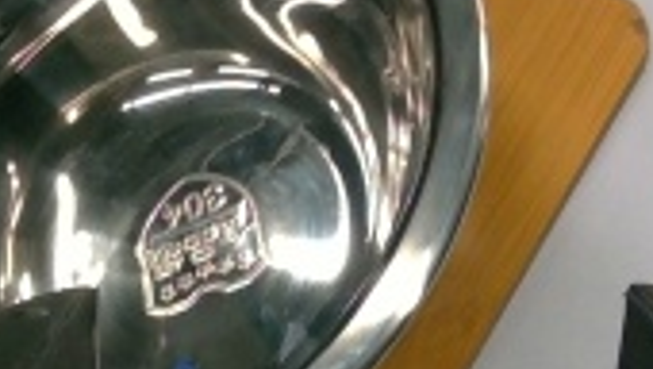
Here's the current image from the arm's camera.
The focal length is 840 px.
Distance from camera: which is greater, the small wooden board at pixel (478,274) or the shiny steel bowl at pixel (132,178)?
shiny steel bowl
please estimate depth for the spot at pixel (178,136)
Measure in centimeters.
18.9
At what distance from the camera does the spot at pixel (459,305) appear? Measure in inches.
6.1
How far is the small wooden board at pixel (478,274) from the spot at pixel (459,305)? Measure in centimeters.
0.7
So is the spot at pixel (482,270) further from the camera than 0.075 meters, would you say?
yes
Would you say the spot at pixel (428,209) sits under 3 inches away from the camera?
no
